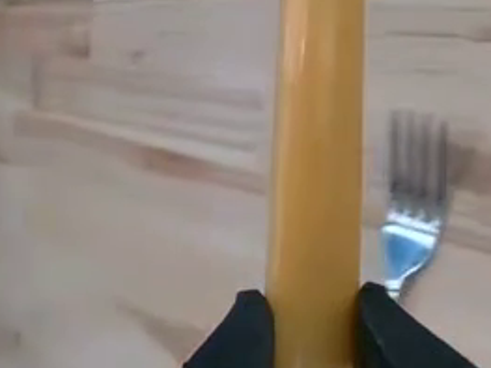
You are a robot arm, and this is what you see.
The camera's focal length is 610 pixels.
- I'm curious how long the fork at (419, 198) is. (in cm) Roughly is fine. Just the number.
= 7
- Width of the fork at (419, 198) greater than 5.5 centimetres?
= no
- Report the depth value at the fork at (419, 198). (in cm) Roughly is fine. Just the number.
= 25
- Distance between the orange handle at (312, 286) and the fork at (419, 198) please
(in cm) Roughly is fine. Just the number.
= 16
